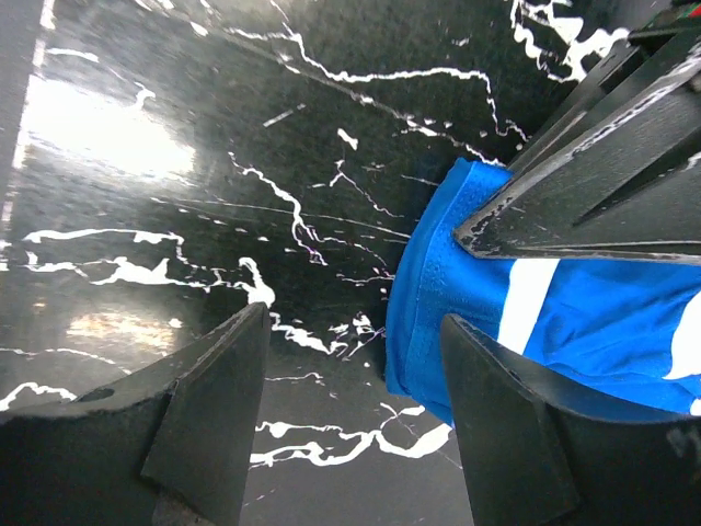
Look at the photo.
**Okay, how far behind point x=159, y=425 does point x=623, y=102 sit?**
3.8 cm behind.

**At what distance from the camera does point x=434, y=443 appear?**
Close to 19.4 cm.

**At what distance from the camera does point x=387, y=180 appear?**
Close to 15.4 cm.

